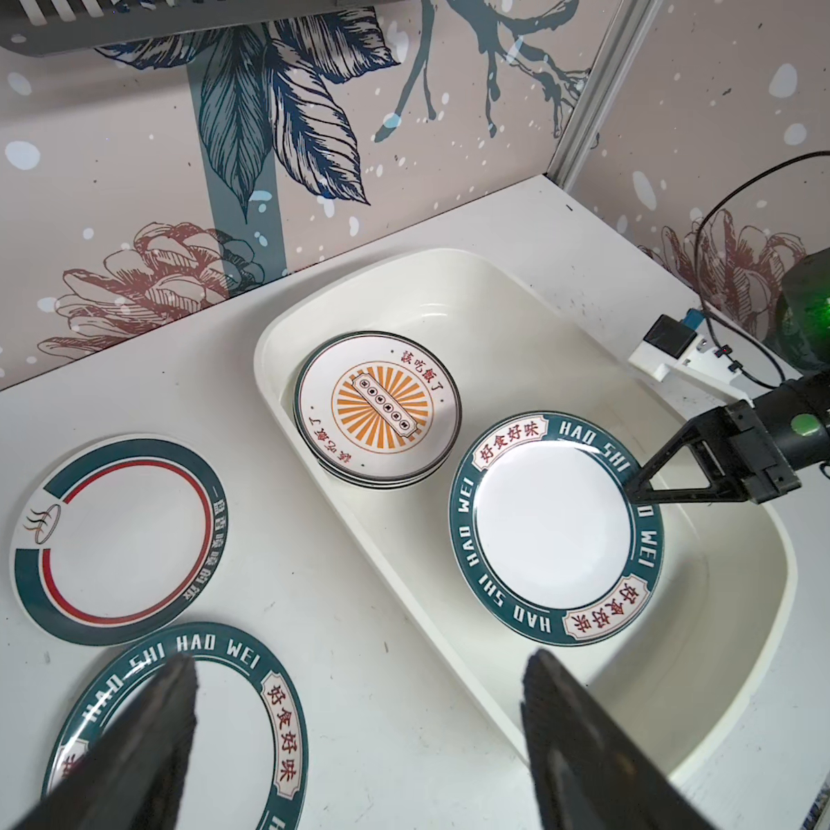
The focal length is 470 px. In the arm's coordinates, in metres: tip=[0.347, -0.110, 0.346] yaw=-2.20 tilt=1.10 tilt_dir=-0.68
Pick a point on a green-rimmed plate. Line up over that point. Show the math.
Green-rimmed plate: at (247, 753)
Where the gripper would land: (314, 746)
Gap right in the picture: about -0.050 m
Gap up in the picture: about -0.003 m
Picture right, in the arm's axes = (cos(yaw), sin(yaw)) = (cos(-2.20), sin(-2.20)) = (-0.589, -0.808)
Picture up, in the arm's axes = (-sin(yaw), cos(yaw)) = (0.808, -0.589)
Move = gap right * picture right + gap up * picture up = -0.050 * (-0.589, -0.808) + (-0.003) * (0.808, -0.589) = (0.027, 0.042) m
New position = tip + move = (0.347, -0.110) + (0.027, 0.042) = (0.374, -0.068) m
Length of the move = sqrt(0.027^2 + 0.042^2) = 0.050 m
Lined up to begin with (within 0.02 m)? 0.050 >= 0.02, so no
